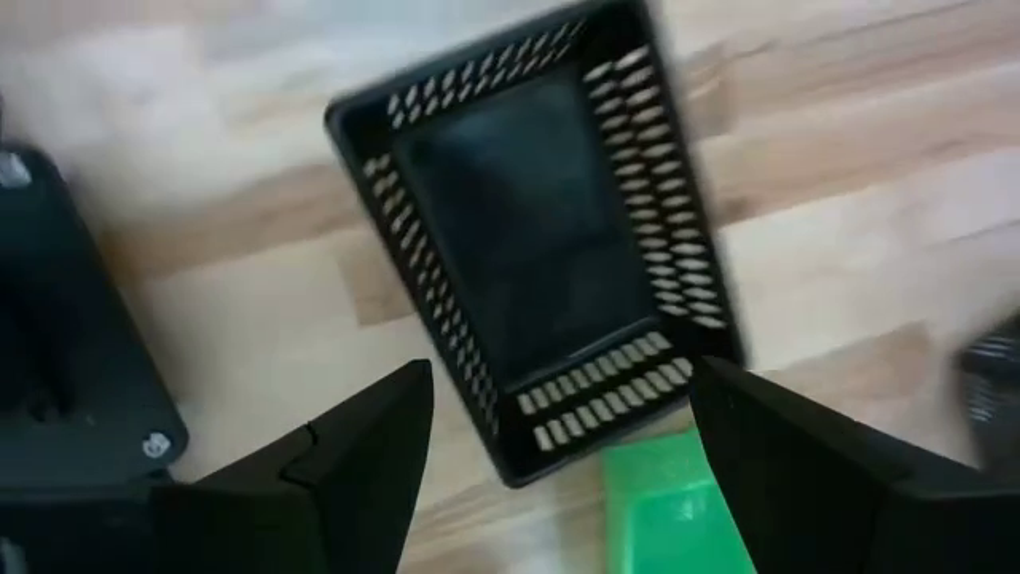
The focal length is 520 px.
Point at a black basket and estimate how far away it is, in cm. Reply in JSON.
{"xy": [512, 149], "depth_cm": 22.4}
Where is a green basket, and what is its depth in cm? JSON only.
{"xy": [671, 526], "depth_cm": 30.3}
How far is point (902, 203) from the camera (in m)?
0.28
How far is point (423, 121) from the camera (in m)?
0.21
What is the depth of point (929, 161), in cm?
27.7
